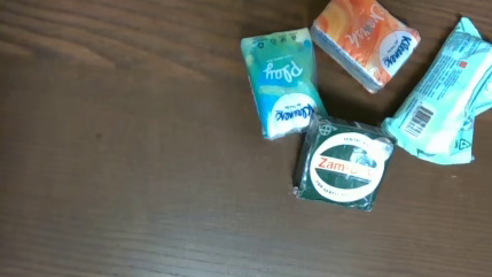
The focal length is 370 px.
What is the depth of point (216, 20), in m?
0.301
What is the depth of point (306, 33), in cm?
27.8
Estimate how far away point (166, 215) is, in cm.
29.6
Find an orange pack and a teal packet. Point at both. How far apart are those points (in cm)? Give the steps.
Orange pack: pixel (369, 41), depth ~ 28.3 cm
Teal packet: pixel (476, 75), depth ~ 28.9 cm
Gap across the image ~ 8.8 cm
Depth gap = 28.9 - 28.3 = 0.6 cm
Straight-line distance = sqrt(gap across the image**2 + depth gap**2) = sqrt(8.8**2 + 0.6**2) = 8.8 cm
